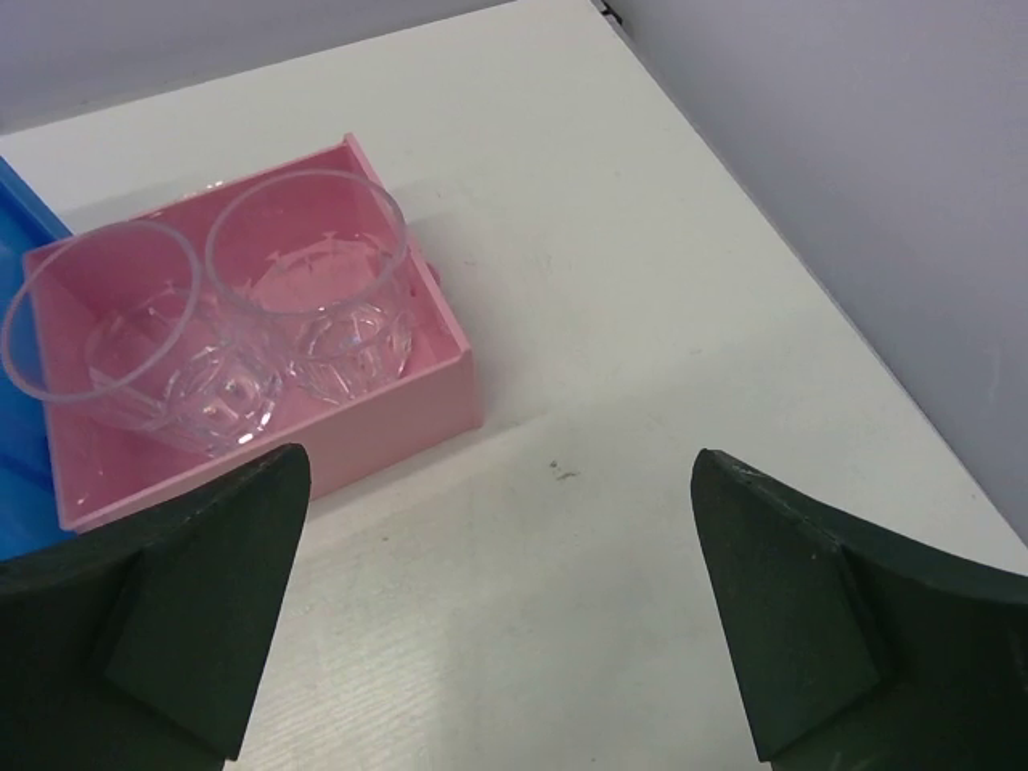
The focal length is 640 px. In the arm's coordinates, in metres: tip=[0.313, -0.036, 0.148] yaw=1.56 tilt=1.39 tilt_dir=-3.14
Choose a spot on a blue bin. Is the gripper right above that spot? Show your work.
Blue bin: at (29, 225)
Spot straight below the gripper: (518, 595)
Gap right in the image ≈ -0.227 m
Gap up in the image ≈ 0.152 m
Image right, in the arm's axes = (cos(yaw), sin(yaw)) = (cos(1.56), sin(1.56)) = (0.011, 1.000)
Image up, in the arm's axes = (-sin(yaw), cos(yaw)) = (-1.000, 0.011)
Move = gap right × image right + gap up × image up = -0.227 × (0.011, 1.000) + 0.152 × (-1.000, 0.011) = (-0.154, -0.225) m
Target = tip + move = (0.313, -0.036) + (-0.154, -0.225) = (0.159, -0.261) m
Distance to move = √((-0.154)² + (-0.225)²) = 0.273 m
Lined up (within 0.02 m)? 0.273 ≥ 0.02, so no
